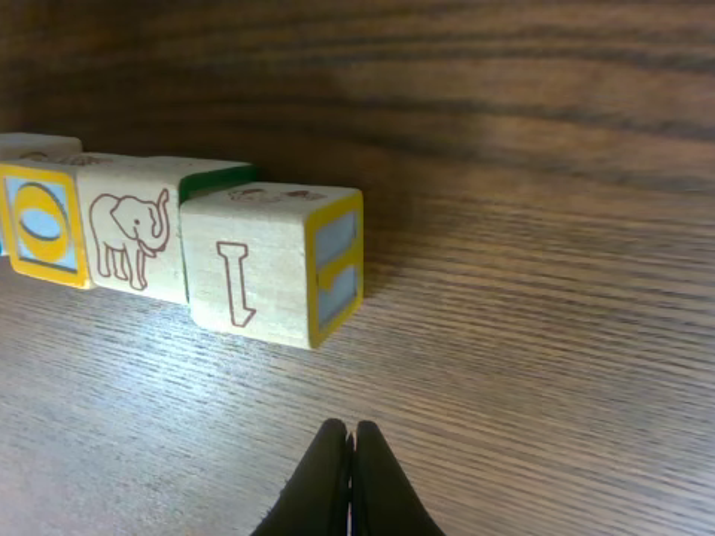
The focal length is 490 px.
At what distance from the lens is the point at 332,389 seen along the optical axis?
139 mm

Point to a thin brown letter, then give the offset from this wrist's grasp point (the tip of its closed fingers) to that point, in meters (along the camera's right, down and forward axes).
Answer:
[236, 279], offset (-0.023, -0.032, 0.006)

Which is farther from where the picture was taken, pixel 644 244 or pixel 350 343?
pixel 350 343

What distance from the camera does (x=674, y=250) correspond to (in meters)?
0.10

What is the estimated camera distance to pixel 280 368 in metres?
0.14

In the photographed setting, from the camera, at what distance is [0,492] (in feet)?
0.79

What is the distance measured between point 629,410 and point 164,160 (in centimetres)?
12.6

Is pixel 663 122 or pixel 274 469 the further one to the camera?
pixel 274 469

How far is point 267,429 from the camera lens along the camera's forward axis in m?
0.15

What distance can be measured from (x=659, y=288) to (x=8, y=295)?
0.22 metres

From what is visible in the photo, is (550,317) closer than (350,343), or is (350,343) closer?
(550,317)

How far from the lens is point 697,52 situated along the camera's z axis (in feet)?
0.28

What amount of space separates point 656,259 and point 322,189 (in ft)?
0.24

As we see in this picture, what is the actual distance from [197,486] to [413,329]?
111mm

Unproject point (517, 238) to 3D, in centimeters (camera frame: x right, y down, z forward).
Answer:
(3.5, -0.6, 10.7)

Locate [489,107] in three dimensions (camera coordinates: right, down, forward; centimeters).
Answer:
(2.8, -3.4, 10.2)

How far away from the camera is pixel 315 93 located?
0.377 ft

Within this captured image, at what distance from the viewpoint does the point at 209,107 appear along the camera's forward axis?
0.13m
